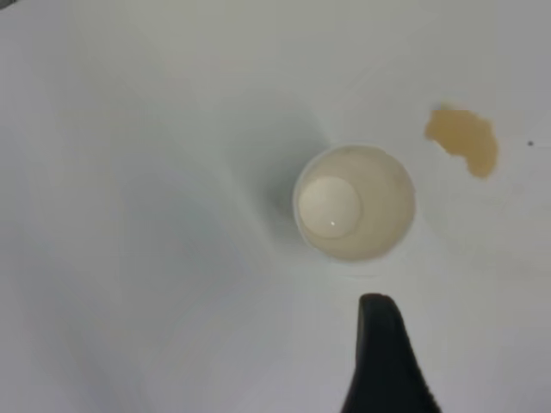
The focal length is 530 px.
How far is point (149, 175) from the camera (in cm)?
48.4
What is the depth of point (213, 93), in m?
0.492
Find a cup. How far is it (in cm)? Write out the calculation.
Location: (355, 202)
Endpoints: (293, 203), (414, 203)
Span in pixels = 414 - 293 = 121 px
Actual span ≈ 11.5 cm
Distance from the camera = focal length × actual span / span in pixels = 530 × 11.5 / 121 = 50.4 cm
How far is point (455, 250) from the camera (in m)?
0.503
